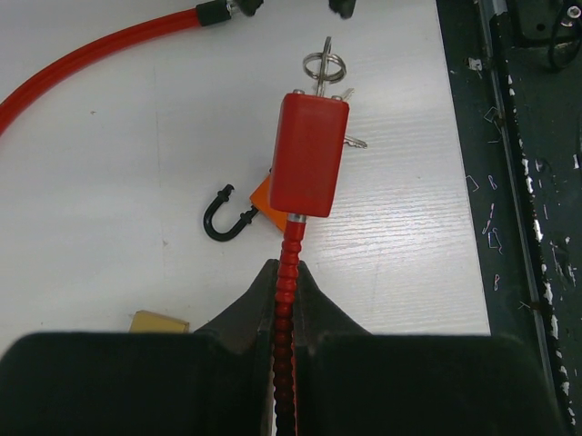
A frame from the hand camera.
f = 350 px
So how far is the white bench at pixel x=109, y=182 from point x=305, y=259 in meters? 0.171m
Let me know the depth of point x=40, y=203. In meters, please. 0.288m
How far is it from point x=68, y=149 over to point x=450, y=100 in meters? 0.314m
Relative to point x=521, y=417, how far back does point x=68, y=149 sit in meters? 0.262m
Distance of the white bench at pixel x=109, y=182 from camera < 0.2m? no
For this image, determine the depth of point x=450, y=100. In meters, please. 0.277m
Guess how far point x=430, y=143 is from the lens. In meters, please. 0.273m
